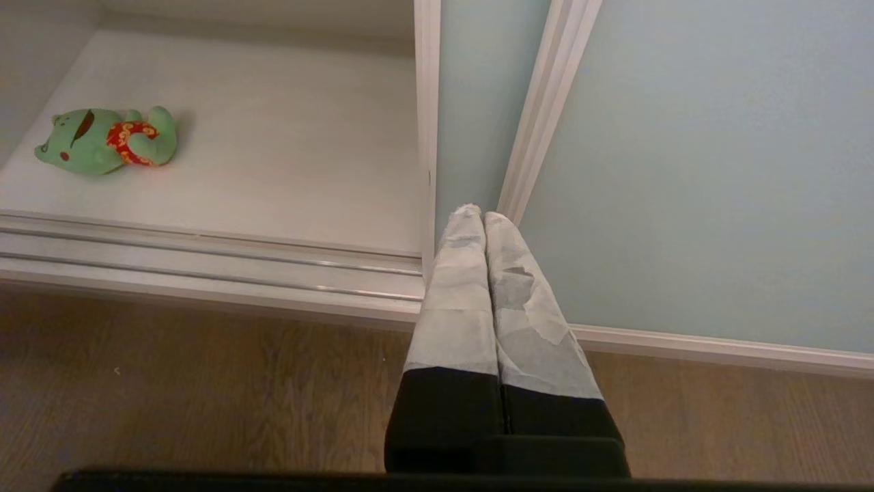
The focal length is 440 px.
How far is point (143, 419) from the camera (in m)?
0.666
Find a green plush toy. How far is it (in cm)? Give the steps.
Pixel: (101, 141)
Edge pixels: (104, 109), (106, 172)
Size in the image = sqrt((106 - 104)**2 + (172 - 109)**2) = 63 px
True size ~ 10.5 cm
Distance = focal length * true size / size in the image = 440 * 10.5 / 63 = 73.3 cm
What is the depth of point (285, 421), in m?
0.674
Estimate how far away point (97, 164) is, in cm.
70.4
